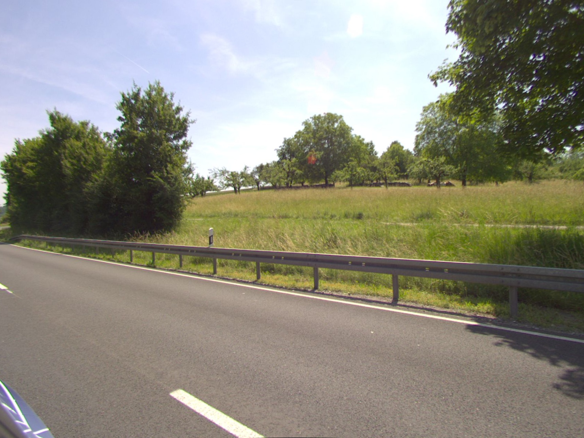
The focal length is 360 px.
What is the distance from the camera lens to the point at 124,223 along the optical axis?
26.1 metres

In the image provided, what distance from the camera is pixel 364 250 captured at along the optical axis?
11.9 metres

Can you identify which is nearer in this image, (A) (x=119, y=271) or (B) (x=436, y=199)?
(A) (x=119, y=271)

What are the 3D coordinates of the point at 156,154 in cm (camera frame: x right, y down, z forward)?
(-980, -450, 2652)

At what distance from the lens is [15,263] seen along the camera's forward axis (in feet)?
53.2

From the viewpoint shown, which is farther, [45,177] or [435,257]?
[45,177]

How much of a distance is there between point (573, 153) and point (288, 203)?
22.1 m

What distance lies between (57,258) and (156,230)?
21.5ft

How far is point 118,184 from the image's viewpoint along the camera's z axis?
25508 millimetres

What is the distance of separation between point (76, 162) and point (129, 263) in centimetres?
2149

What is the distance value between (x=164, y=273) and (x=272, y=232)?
5.36m

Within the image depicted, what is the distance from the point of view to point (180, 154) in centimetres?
2438

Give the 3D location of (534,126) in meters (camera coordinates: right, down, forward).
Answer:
(5.96, -2.20, 8.79)

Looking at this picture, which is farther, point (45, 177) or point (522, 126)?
point (45, 177)

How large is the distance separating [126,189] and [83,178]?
401 inches

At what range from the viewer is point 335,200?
2746cm

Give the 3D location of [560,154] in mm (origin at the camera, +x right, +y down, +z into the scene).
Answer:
(6791, -1576, 9038)

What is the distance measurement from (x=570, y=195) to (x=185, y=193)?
22.1 meters

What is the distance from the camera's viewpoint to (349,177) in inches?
1826

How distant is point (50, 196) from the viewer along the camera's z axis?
147ft

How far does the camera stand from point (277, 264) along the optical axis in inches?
350

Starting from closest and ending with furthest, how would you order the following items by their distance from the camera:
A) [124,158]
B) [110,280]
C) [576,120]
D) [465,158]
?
[576,120] → [110,280] → [124,158] → [465,158]

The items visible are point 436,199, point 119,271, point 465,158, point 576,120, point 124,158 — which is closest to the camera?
point 576,120
